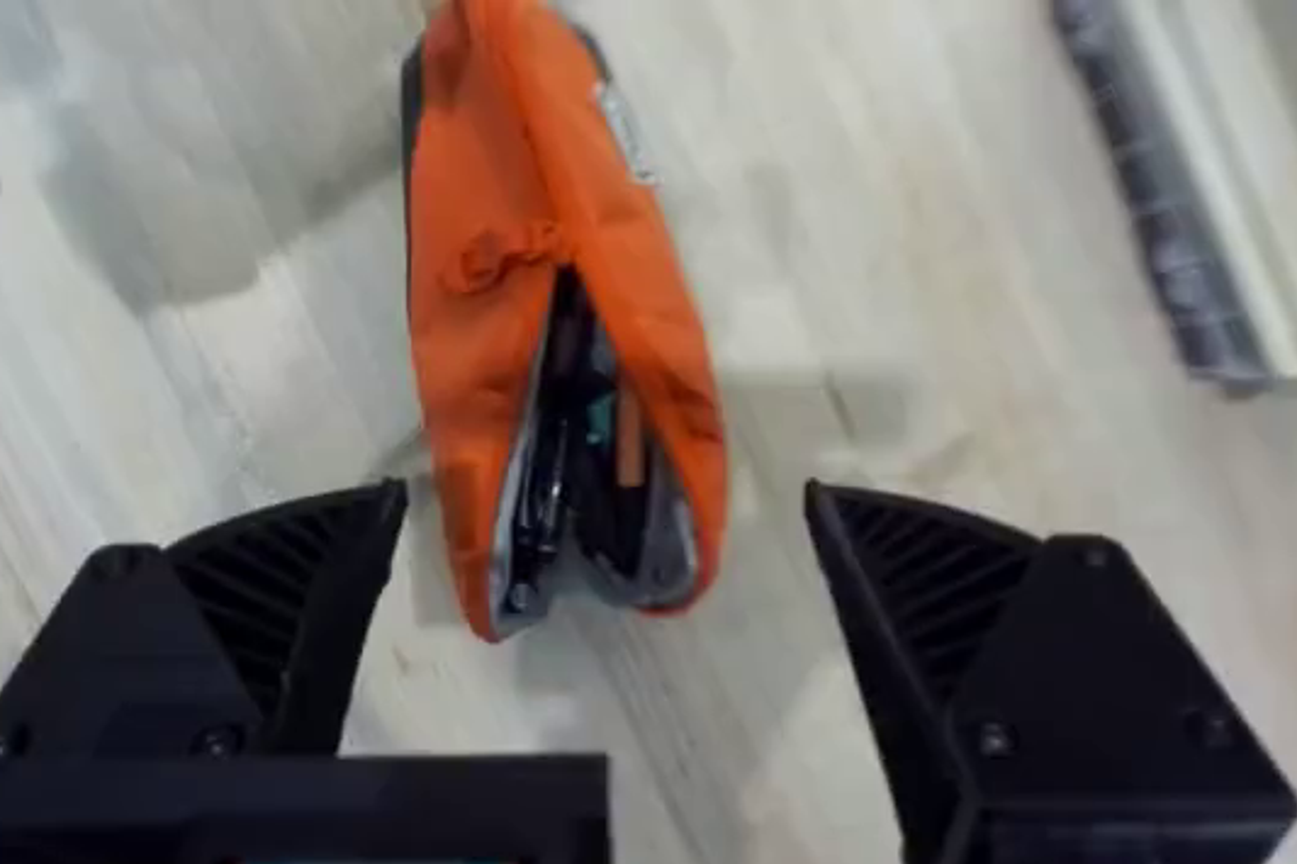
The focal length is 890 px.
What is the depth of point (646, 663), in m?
0.381
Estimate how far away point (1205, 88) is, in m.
0.312
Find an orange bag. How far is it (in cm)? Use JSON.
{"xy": [534, 217], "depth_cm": 28.5}
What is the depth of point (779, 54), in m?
0.356
